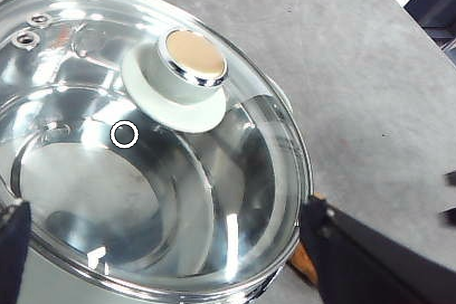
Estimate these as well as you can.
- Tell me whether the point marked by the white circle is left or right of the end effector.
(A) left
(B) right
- A
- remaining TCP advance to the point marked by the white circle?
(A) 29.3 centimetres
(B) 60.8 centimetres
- A
